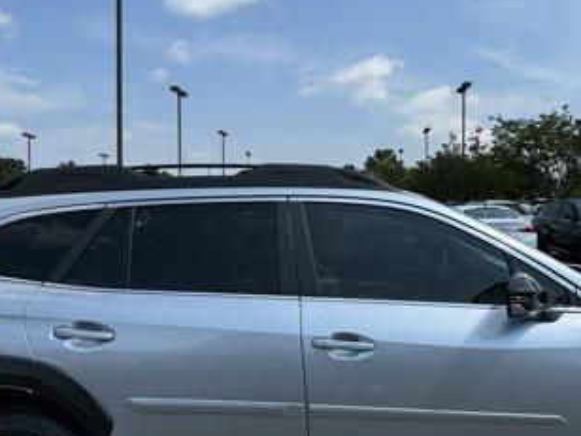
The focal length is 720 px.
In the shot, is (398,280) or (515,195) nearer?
(398,280)

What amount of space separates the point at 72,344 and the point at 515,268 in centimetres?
191

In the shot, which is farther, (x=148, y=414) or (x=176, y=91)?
(x=176, y=91)

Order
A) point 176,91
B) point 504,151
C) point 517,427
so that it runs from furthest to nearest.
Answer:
point 176,91 → point 504,151 → point 517,427

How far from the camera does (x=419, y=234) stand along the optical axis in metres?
3.14

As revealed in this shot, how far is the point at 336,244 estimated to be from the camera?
3173 mm

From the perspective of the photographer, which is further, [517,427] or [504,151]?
[504,151]

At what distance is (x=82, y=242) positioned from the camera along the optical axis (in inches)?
129

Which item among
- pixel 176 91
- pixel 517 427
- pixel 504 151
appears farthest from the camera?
pixel 176 91

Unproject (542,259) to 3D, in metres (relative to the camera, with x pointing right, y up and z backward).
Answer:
(1.12, -0.19, -3.10)

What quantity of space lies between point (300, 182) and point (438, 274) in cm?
78

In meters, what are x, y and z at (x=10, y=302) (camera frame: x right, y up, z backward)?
(-1.20, -0.37, -3.18)

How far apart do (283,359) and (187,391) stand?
1.38 feet

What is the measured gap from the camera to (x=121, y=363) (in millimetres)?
3022

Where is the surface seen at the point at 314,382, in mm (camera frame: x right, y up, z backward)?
(101, -675, -2939)

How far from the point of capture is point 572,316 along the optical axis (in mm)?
2919

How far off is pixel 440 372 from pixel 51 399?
5.30 ft

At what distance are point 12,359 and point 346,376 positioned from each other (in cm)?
139

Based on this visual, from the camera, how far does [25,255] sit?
3.32 meters

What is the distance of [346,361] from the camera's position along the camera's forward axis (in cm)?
292

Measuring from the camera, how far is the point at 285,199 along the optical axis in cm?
326

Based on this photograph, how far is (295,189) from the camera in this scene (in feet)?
10.8

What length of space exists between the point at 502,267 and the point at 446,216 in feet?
1.10
